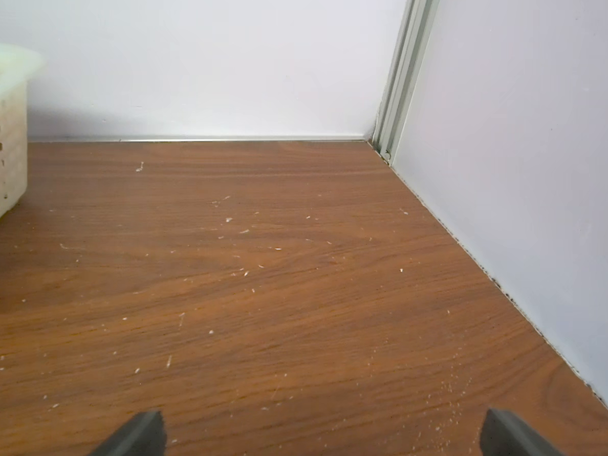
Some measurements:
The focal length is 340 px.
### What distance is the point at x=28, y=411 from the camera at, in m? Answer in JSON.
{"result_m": 0.178}

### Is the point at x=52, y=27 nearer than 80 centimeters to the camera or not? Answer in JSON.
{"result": true}

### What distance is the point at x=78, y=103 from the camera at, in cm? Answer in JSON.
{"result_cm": 40.4}

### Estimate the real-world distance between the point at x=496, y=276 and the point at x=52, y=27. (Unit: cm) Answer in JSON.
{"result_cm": 53.6}

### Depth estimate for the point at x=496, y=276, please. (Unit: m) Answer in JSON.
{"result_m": 0.384}

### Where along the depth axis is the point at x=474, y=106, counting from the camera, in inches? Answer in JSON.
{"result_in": 15.9}

